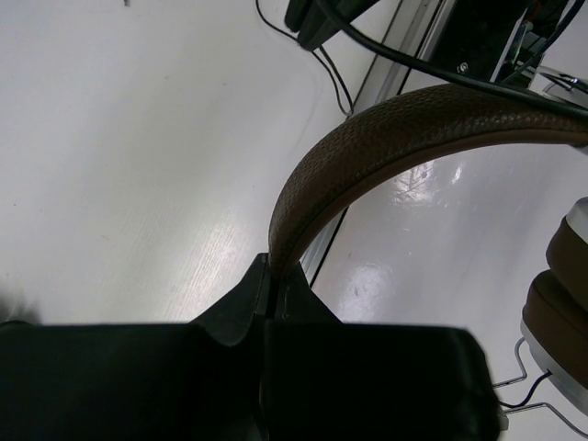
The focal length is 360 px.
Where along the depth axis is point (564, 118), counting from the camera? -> The depth is 0.096 m.
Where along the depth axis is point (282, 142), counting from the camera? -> The depth is 0.395 m.
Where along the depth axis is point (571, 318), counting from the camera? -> The depth is 0.151 m.
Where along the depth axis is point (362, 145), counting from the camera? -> The depth is 0.104 m.
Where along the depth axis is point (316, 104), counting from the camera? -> The depth is 0.396 m.
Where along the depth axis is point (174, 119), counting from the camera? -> The depth is 0.389 m.
